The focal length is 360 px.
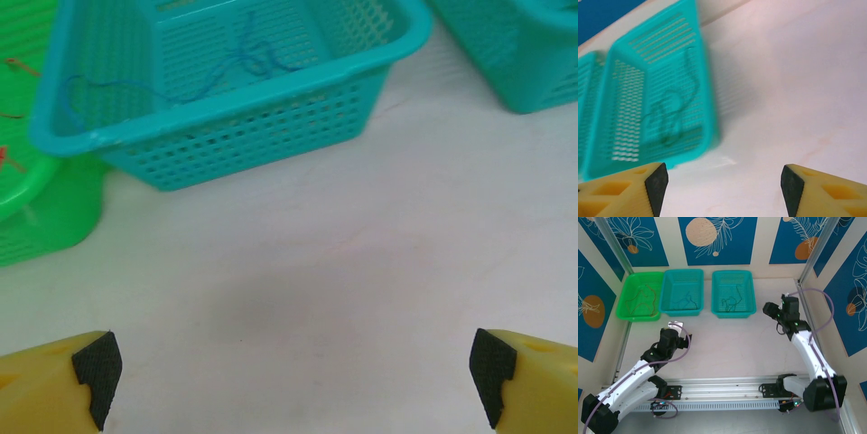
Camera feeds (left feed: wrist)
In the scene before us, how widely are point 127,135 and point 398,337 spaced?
0.204 m

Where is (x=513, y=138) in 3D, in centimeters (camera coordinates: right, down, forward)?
(17.9, -6.2, 28.1)

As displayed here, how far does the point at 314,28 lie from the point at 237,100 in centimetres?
24.1

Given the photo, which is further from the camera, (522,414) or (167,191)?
(167,191)

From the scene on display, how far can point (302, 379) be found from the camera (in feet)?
0.723

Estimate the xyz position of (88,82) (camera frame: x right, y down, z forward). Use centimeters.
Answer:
(-16.1, -10.7, 28.2)

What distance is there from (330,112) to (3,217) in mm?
220

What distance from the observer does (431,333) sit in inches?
8.68

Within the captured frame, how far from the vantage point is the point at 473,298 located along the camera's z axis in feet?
0.742

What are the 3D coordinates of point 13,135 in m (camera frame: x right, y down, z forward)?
(-0.311, -0.091, 0.396)

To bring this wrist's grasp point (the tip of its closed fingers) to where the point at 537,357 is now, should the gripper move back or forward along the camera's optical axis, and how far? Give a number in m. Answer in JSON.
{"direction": "back", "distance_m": 0.020}

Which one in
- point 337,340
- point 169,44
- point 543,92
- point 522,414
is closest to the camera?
point 522,414

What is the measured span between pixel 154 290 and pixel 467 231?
0.767 feet

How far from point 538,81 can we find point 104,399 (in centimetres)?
30.7

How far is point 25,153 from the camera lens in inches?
14.88

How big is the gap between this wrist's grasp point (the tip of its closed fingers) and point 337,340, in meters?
0.145

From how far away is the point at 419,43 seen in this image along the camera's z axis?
20.5cm

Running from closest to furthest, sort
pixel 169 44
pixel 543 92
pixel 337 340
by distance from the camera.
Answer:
pixel 337 340
pixel 543 92
pixel 169 44

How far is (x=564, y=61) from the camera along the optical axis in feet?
0.740

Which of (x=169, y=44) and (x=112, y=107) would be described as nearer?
(x=112, y=107)

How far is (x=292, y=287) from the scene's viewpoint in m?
0.252

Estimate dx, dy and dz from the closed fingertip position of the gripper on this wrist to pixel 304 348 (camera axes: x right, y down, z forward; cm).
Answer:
(0.8, 5.1, 13.6)

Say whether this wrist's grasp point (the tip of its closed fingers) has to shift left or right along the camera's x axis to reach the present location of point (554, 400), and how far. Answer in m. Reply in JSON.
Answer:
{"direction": "right", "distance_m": 0.048}

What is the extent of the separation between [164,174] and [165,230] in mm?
50

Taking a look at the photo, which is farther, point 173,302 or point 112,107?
point 112,107

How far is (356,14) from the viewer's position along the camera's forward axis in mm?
292

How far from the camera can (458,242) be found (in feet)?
0.809
